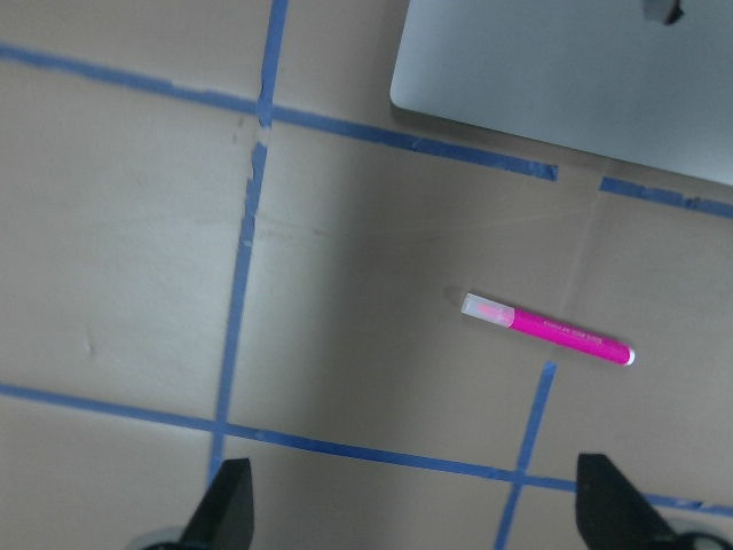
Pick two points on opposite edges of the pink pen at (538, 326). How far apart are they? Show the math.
Physical size ≈ 13.6 cm
Endpoints: (464, 303), (633, 357)
Size in the image = sqrt((633 - 464)^2 + (357 - 303)^2) = 177 px
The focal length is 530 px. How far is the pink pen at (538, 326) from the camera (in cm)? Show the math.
Distance from the camera = focal length * physical size / size in the image = 530 * 13.6 / 177 = 40.7 cm
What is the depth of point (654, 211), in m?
0.38
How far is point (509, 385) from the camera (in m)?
0.41
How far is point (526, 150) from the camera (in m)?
0.37
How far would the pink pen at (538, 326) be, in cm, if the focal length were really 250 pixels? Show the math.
Distance from the camera = focal length * physical size / size in the image = 250 * 13.6 / 177 = 19.2 cm
